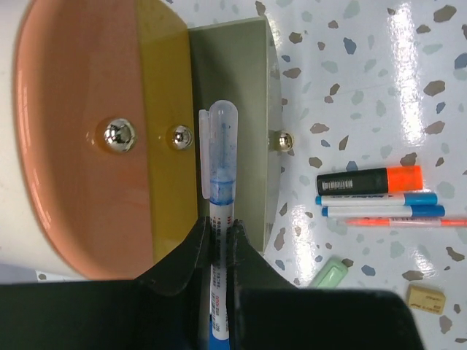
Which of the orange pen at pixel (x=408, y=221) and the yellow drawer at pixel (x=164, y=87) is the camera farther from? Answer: The orange pen is more distant.
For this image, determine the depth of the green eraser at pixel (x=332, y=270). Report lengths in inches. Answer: Roughly 13.4 in from the viewpoint.
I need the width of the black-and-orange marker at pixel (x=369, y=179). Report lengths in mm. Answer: It measures about 28 mm.
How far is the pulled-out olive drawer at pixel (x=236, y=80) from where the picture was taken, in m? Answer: 0.269 m, roughly.
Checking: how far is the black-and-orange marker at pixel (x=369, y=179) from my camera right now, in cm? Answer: Estimated at 30.4 cm.
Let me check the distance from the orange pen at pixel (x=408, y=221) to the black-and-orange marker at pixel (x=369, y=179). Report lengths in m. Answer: Straight line: 0.062 m.
